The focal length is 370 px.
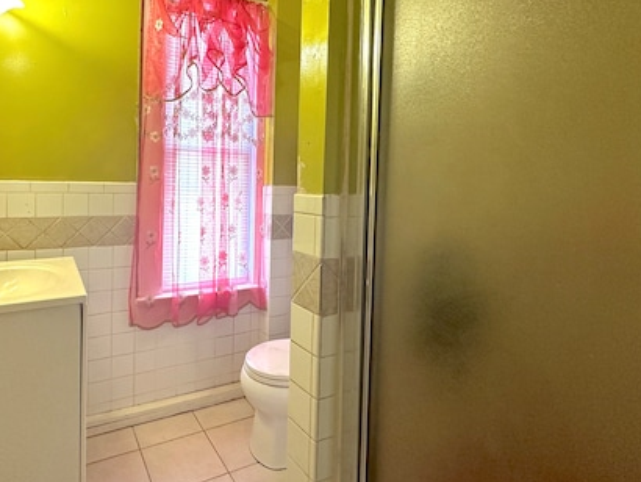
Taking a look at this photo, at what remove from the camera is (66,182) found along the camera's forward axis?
155 centimetres

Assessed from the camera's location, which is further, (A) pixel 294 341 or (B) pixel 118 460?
(B) pixel 118 460

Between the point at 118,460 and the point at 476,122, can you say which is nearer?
the point at 476,122

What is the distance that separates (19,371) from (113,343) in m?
0.78

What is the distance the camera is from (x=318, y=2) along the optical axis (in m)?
1.01

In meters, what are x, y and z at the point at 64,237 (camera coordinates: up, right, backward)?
(0.02, -1.22, -1.58)

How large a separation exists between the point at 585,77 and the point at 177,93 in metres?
1.59

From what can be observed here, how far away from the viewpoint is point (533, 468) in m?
0.82

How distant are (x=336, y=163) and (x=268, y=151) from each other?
3.51 ft

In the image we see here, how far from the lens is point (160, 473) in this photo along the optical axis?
1.61 metres

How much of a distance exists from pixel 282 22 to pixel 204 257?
1.39m

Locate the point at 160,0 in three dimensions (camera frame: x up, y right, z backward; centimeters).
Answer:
(118, -79, -155)

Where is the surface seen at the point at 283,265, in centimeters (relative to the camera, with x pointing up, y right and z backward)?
(-12, -24, -220)

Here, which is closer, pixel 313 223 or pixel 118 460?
pixel 313 223

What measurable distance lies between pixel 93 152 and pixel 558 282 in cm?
181

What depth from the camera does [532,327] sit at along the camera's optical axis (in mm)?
788

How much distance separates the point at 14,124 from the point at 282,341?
5.28 feet

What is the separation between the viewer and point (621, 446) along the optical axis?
705 mm

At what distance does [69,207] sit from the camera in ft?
5.17

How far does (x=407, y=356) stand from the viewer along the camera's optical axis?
1039 mm

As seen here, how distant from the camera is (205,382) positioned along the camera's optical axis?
6.83 feet

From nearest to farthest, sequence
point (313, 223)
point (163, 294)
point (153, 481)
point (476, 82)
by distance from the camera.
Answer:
point (476, 82)
point (313, 223)
point (153, 481)
point (163, 294)

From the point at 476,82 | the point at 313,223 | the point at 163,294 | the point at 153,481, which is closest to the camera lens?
the point at 476,82
